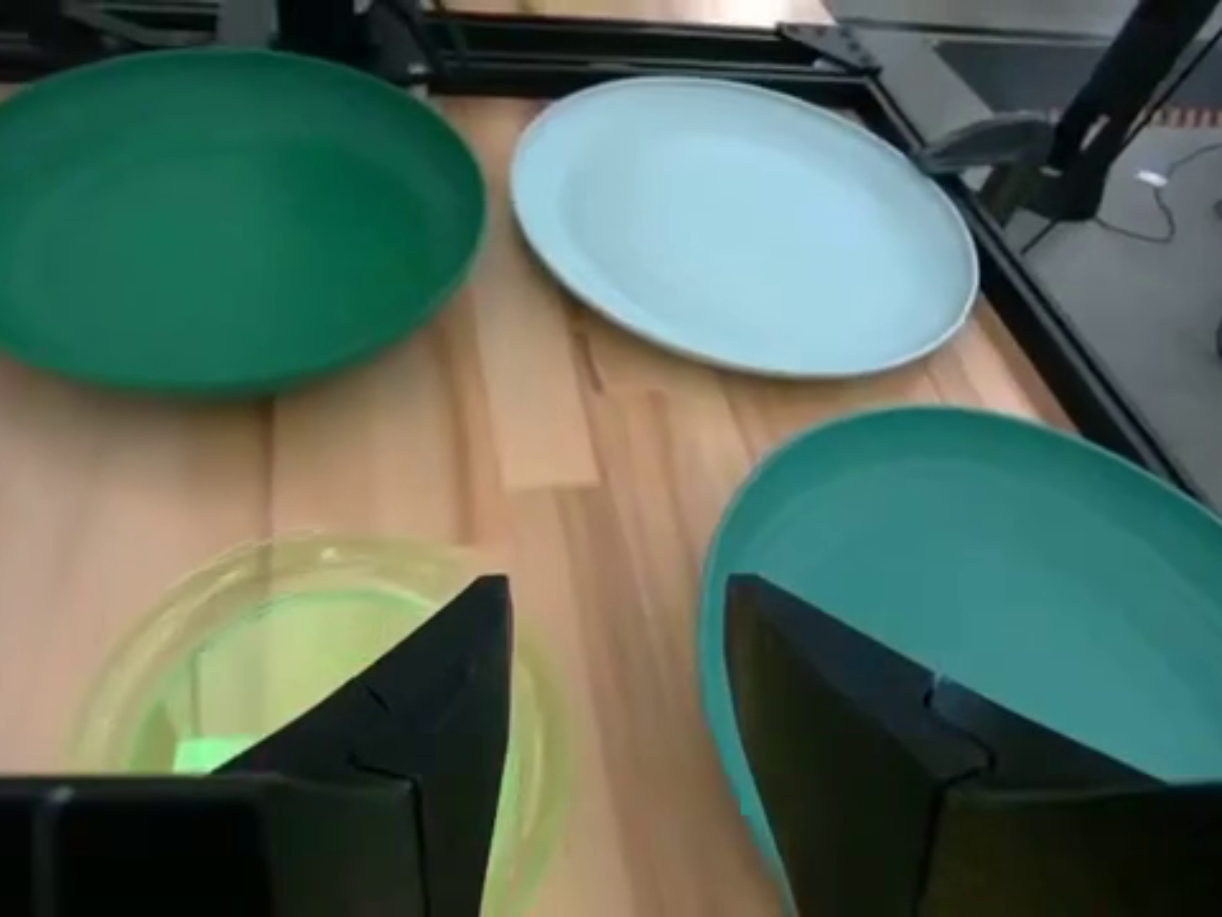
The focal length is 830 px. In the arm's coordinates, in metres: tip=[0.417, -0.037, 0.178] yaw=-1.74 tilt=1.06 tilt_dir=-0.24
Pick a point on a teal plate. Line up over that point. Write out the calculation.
Teal plate: at (945, 520)
Where the gripper would land: (512, 915)
Offset right in the picture: about 0.177 m
Offset up in the picture: about 0.152 m
Picture right, in the arm's axes = (cos(yaw), sin(yaw)) = (cos(-1.74), sin(-1.74)) = (-0.168, -0.986)
Picture up, in the arm's axes = (-sin(yaw), cos(yaw)) = (0.986, -0.168)
Move = offset right * picture right + offset up * picture up = 0.177 * (-0.168, -0.986) + 0.152 * (0.986, -0.168) = (0.120, -0.200) m
Target = tip + move = (0.417, -0.037) + (0.120, -0.200) = (0.537, -0.237) m
Distance to move = sqrt(0.120^2 + (-0.200)^2) = 0.233 m
Lined up to begin with (within 0.02 m)? 0.233 >= 0.02, so no
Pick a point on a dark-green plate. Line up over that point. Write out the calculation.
Dark-green plate: at (197, 220)
Where the gripper would land: (512, 915)
Offset right in the picture: about -0.168 m
Offset up in the picture: about 0.296 m
Picture right, in the arm's axes = (cos(yaw), sin(yaw)) = (cos(-1.74), sin(-1.74)) = (-0.168, -0.986)
Picture up, in the arm's axes = (-sin(yaw), cos(yaw)) = (0.986, -0.168)
Move = offset right * picture right + offset up * picture up = -0.168 * (-0.168, -0.986) + 0.296 * (0.986, -0.168) = (0.320, 0.116) m
Target = tip + move = (0.417, -0.037) + (0.320, 0.116) = (0.737, 0.079) m
Distance to move = sqrt(0.320^2 + 0.116^2) = 0.340 m
Lined up to begin with (within 0.02 m)? 0.340 >= 0.02, so no
